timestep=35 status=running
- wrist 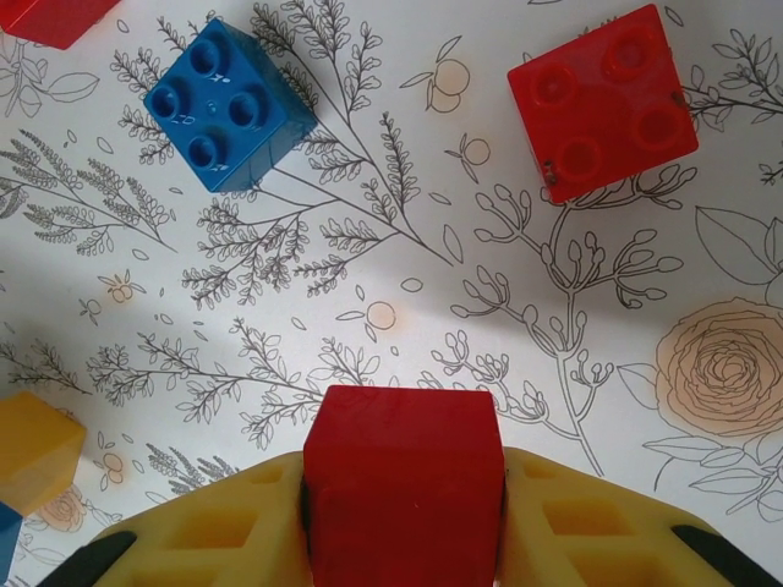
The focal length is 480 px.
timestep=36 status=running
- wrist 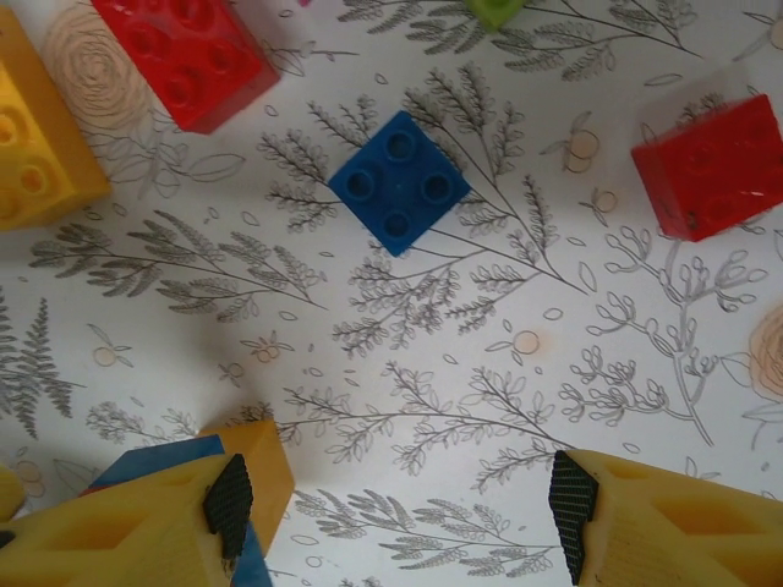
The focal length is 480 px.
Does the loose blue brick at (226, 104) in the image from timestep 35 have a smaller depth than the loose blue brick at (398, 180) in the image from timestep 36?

Yes.

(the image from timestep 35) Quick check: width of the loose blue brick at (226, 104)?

About 34 millimetres.

